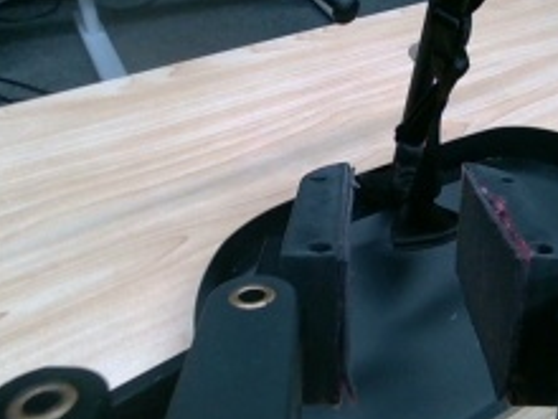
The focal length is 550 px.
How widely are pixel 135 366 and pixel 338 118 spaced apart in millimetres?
228

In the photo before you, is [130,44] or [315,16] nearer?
[130,44]

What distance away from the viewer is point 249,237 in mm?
312

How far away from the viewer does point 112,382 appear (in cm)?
28.0

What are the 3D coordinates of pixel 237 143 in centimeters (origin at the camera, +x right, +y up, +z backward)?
(-2.8, 4.7, -39.6)

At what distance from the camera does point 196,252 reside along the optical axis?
1.087ft

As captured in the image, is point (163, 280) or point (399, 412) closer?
point (399, 412)

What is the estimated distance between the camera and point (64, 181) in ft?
1.21

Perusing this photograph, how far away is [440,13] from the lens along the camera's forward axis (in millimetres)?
197

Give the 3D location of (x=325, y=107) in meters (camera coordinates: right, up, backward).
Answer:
(0.037, 0.079, -0.424)

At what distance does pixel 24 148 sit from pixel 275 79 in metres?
0.19

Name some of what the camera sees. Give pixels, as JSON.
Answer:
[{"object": "post", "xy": [437, 77]}]

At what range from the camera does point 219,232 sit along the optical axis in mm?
342

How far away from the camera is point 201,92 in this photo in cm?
43.4

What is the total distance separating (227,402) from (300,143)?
349 mm

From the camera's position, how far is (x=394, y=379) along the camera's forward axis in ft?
0.90

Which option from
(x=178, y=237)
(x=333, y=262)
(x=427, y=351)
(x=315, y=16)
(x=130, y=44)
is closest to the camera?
(x=333, y=262)

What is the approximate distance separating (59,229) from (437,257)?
0.22 meters
